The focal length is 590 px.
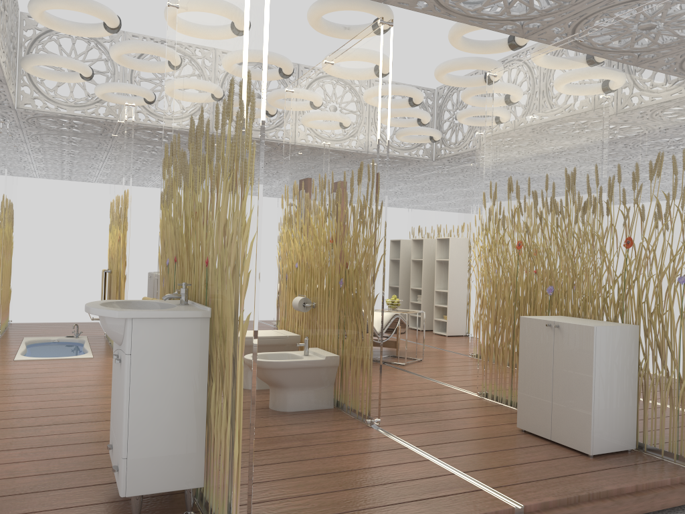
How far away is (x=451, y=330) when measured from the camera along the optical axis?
346 inches

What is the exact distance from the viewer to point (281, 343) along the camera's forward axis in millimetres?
4773

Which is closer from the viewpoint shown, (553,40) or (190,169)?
(190,169)

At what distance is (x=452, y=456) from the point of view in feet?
10.6

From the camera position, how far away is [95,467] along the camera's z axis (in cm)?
287

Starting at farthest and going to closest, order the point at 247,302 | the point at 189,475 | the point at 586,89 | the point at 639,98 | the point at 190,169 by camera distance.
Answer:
the point at 586,89
the point at 639,98
the point at 190,169
the point at 189,475
the point at 247,302

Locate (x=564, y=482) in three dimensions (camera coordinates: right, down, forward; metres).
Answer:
(1.08, 1.10, 2.88)

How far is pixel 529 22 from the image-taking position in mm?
4236

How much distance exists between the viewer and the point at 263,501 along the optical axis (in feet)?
8.32

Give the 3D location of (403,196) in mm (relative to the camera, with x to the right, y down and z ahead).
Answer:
(1540, -1540, 15094)

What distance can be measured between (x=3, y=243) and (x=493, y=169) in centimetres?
578

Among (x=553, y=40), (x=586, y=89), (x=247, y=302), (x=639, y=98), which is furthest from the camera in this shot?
(x=553, y=40)

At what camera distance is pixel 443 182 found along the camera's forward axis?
960 cm

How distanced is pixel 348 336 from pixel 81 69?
14.7ft

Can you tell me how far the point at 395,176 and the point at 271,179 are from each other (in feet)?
9.17

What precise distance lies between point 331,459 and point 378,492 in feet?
1.58

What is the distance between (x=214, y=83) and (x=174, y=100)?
0.98m

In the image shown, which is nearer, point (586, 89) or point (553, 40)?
point (586, 89)

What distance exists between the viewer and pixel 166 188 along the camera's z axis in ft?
11.3

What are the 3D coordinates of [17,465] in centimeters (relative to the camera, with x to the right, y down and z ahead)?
(-157, 101, 287)

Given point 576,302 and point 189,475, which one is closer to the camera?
point 189,475

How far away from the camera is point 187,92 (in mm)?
2953

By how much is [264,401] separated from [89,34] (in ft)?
11.9
